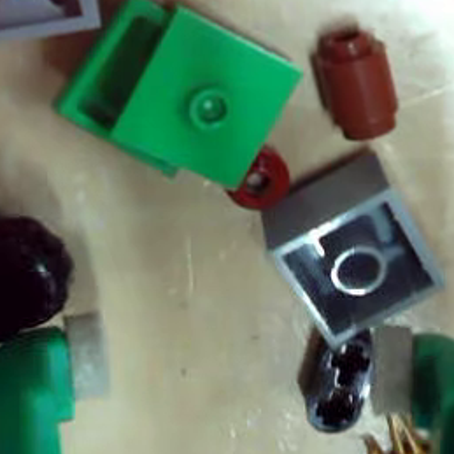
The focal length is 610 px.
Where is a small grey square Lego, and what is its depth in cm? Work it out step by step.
Pixel: (344, 239)
Edges: (310, 183), (388, 317)
Apparent size = √((388 − 310)² + (317 − 183)²) = 155 px
Real size ≈ 3.2 cm
Depth = focal length × real size ÷ apparent size = 610 × 3.2 ÷ 155 = 12.6 cm
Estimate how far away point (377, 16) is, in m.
0.11
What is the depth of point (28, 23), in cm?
9.8
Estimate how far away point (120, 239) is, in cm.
12.1
